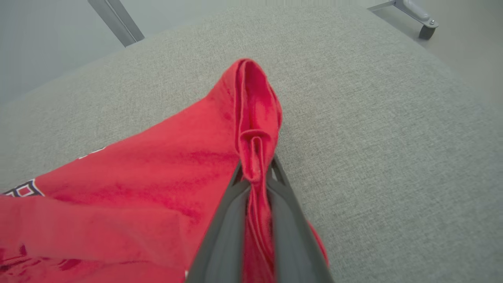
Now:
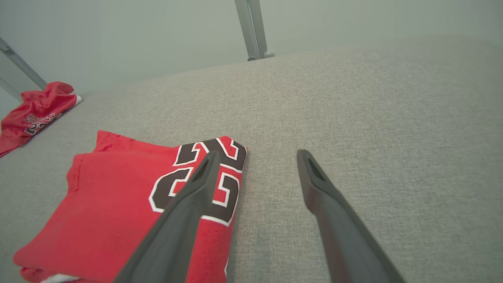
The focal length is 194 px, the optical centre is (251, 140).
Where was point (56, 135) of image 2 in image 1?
out of view
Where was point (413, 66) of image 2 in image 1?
[234, 32]
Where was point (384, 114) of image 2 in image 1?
[193, 93]
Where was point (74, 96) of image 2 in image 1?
out of view
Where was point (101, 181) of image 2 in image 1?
out of view
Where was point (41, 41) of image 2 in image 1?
out of view
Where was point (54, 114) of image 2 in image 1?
out of view
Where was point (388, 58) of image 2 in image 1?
[216, 28]
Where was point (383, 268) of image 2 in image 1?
on the gripper
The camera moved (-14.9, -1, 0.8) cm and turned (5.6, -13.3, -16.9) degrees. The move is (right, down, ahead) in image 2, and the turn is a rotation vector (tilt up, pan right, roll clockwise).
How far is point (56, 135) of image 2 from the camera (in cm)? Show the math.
In image 1: out of view, so can't triangulate
Depth by eye ~ 36.0 cm
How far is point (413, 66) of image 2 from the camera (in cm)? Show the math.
In image 1: (234, 32)
Lens distortion: small
Corrected for the turn = (234, 32) rotated by (-5.6, 13.3, 16.9) degrees = (307, 59)
Disparity in x = 307 - 413 = -106 px
Pixels from centre = 307 - 251 = 56 px
Depth = (focal length * move right - pixels from centre * move ahead) / disparity = (194 * (-14.9) - 56 * 0.8) / (-106) = (-2890.6 - 44.8) / (-106) = -2935.4 / (-106) = 27.7 cm
